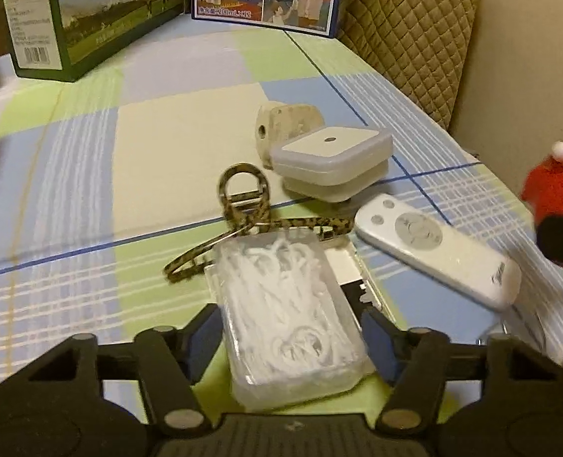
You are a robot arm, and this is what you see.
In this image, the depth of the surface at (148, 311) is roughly 19.2cm.
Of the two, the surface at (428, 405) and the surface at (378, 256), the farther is the surface at (378, 256).
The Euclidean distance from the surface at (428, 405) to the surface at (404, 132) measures 30.1cm.
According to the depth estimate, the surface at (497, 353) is 8.0cm from the camera.
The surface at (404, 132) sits 32.4cm from the camera.
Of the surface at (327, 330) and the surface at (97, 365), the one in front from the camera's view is the surface at (97, 365).
